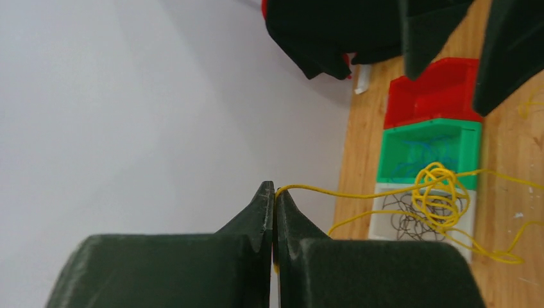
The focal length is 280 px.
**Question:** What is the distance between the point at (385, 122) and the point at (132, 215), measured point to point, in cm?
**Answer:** Roughly 61.7 centimeters.

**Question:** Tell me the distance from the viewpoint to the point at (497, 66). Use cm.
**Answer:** The point at (497, 66) sits about 14.2 centimeters away.

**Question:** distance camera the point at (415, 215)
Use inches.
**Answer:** About 22.1 inches from the camera.

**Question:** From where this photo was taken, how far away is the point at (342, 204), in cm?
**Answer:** It's roughly 81.9 centimeters from the lens.

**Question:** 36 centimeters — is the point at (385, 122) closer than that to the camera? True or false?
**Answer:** False.

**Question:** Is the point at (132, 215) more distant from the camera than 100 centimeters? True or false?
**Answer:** False.

